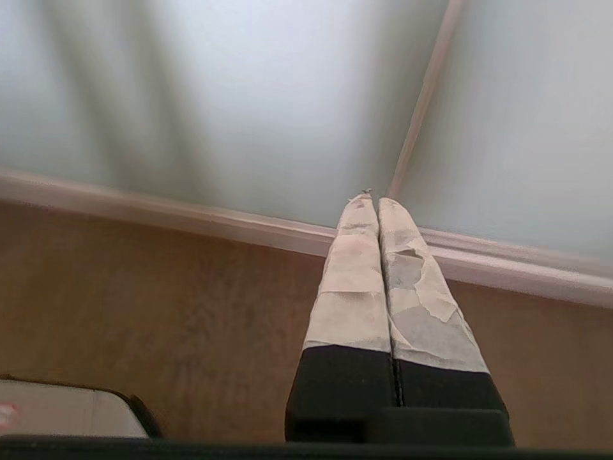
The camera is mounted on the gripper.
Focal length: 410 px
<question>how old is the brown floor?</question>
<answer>can't tell from the photo</answer>
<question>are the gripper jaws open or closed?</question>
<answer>closed, or very nearly</answer>
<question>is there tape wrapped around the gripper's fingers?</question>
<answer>yes, both fingers are wrapped in pale, worn tape.</answer>
<question>I want to know how far the point at [213, 96] is from the spot at pixel [533, 441].</question>
<answer>My estimate is 31.5 inches.</answer>
